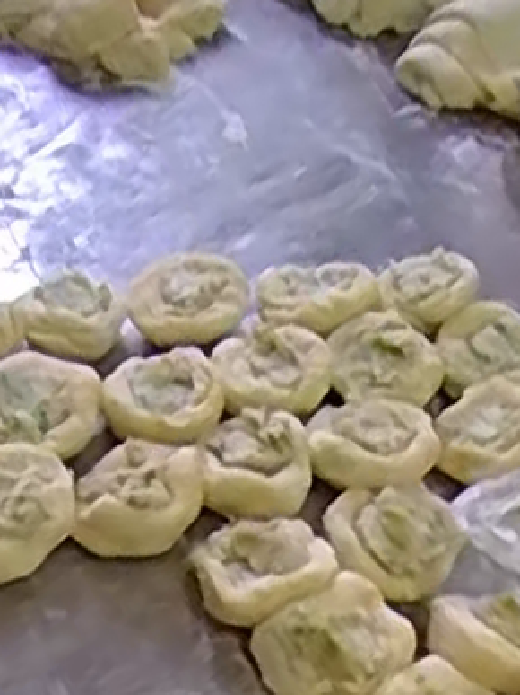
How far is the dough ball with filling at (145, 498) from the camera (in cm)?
47.1
